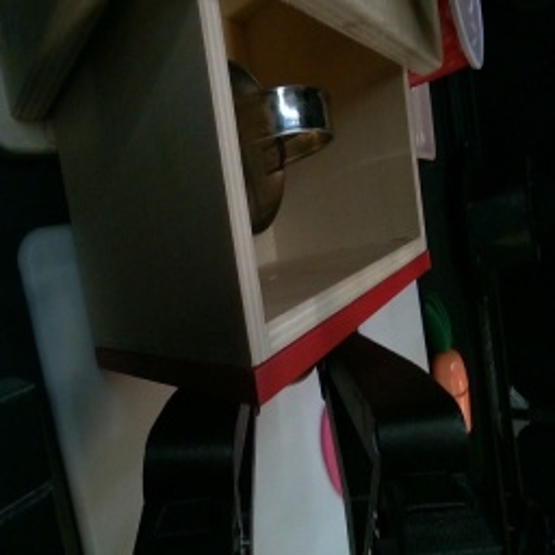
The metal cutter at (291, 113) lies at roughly 0.127m from the camera.
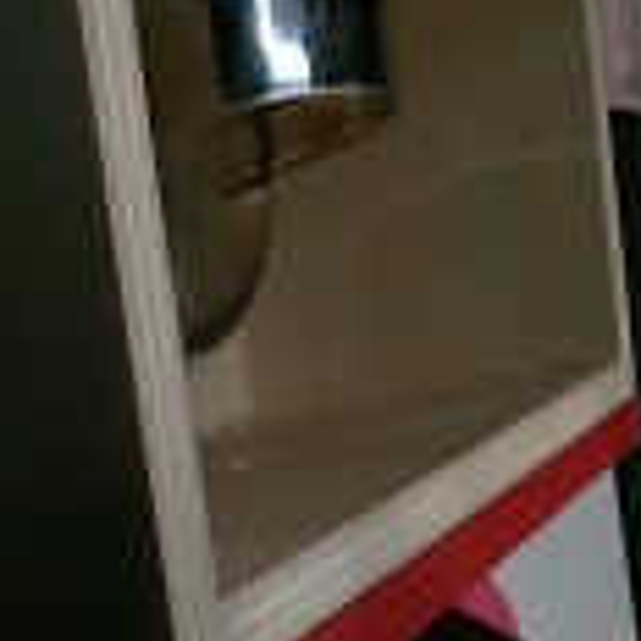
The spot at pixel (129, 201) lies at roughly 0.066m from the camera.
